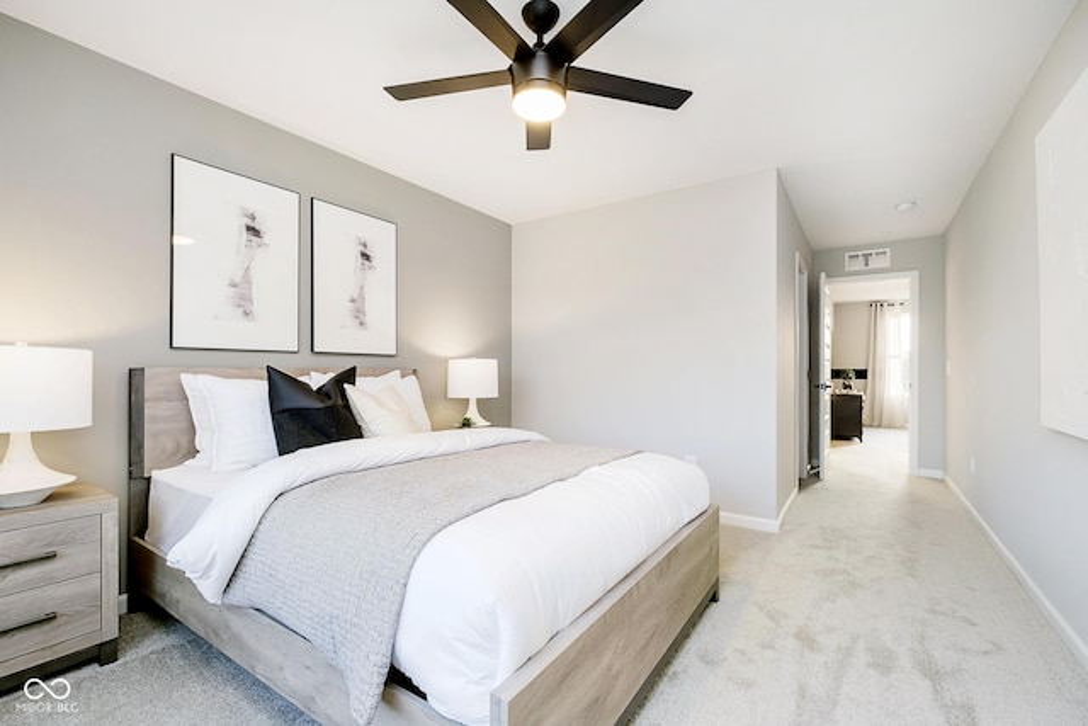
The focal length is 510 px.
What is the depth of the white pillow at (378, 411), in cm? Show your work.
Edge pixels: (345, 385), (421, 431)
Real size ≈ 45.3 cm
Apparent size = √((421 - 345)² + (431 - 385)²) = 89 px
Depth = focal length · real size / apparent size = 510 · 45.3 / 89 = 259.6 cm
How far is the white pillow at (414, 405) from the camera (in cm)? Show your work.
Edge pixels: (403, 376), (431, 430)
Real size ≈ 38.1 cm
Apparent size = √((431 - 403)² + (430 - 376)²) = 61 px
Depth = focal length · real size / apparent size = 510 · 38.1 / 61 = 318.5 cm
